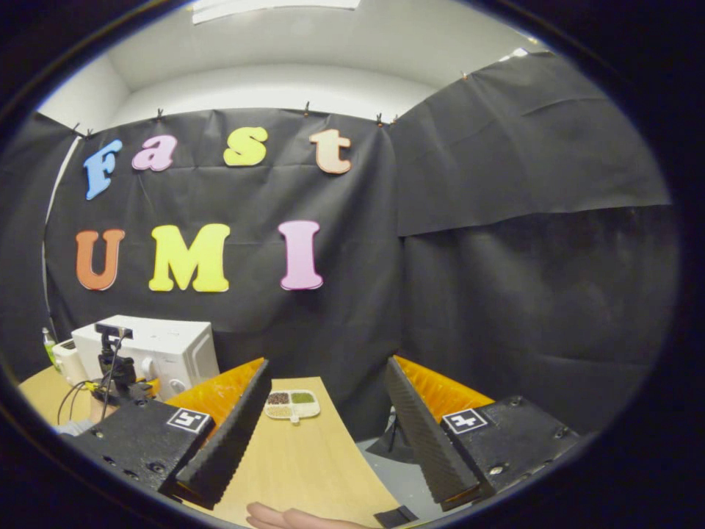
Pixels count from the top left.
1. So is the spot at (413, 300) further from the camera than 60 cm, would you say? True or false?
true
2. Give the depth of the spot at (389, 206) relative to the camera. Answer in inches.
The spot at (389, 206) sits about 42.6 in away.
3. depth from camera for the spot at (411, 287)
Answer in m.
The camera is 1.031 m from the spot at (411, 287).
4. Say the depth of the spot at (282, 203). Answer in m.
Around 0.923 m.
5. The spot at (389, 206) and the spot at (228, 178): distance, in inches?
Estimated: 29.3 in.
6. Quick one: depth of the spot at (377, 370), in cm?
105.9 cm.
